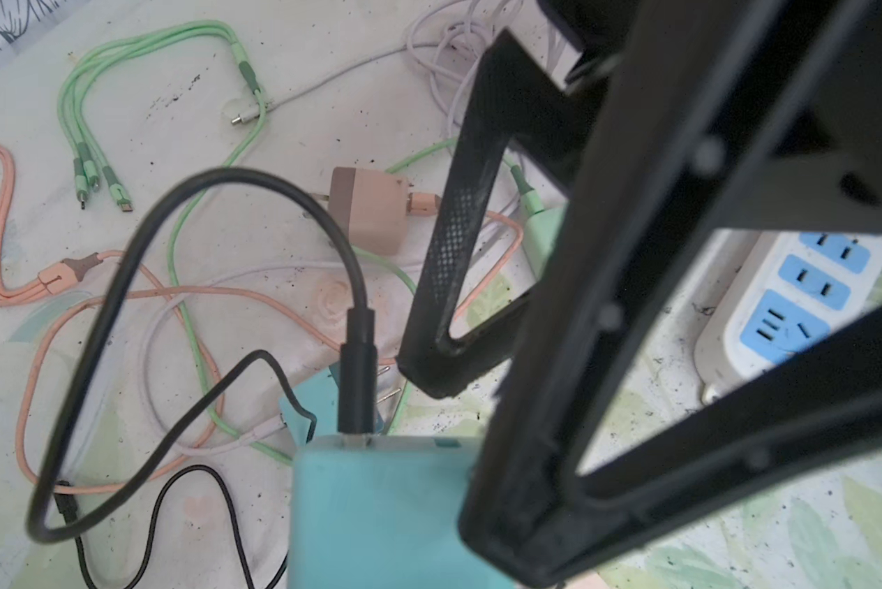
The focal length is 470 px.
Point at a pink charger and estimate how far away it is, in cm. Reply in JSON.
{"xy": [371, 206], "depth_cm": 27.3}
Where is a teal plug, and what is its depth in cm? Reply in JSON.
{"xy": [398, 576], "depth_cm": 8.0}
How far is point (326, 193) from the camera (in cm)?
31.0
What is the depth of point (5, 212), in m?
0.320
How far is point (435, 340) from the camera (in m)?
0.117
